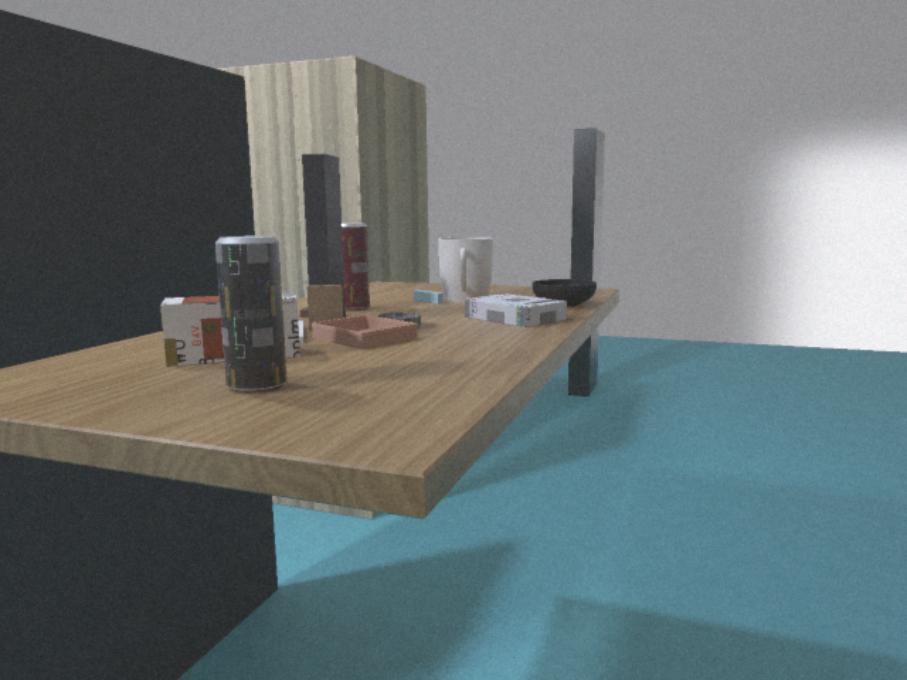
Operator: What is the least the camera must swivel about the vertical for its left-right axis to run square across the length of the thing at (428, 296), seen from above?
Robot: 42°
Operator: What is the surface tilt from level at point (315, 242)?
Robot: 90°
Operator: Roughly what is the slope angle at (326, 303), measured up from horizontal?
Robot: 90°
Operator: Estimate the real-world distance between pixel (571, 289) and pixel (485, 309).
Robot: 17 centimeters
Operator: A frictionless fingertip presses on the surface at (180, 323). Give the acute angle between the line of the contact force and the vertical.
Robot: 90°
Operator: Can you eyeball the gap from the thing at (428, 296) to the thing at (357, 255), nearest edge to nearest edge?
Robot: 10 centimeters
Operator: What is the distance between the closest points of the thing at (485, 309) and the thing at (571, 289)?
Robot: 6 centimeters
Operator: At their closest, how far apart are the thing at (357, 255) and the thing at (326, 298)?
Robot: 15 centimeters
